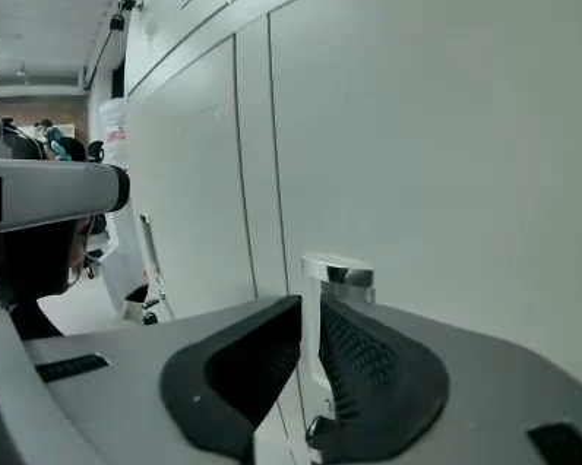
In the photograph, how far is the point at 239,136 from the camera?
0.128m

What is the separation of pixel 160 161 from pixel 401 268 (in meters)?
0.237

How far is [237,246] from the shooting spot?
0.524ft

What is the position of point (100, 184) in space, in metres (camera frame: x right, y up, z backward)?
(-0.094, 0.019, -0.089)

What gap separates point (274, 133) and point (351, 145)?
4.6cm

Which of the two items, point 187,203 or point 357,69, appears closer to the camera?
point 357,69

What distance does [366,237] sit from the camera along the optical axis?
108 millimetres

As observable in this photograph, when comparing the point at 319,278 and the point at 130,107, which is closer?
the point at 319,278

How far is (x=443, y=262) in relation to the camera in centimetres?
8.2

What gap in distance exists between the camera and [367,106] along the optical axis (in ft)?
0.256

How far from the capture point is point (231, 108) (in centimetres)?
12.4

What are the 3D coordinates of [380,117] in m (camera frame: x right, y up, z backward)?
(0.037, 0.046, -0.077)

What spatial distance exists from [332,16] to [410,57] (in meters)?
0.044

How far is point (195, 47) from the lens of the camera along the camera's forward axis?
0.131m

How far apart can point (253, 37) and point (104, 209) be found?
127mm

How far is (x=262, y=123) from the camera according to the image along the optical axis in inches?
4.46

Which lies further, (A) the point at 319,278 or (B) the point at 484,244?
(A) the point at 319,278
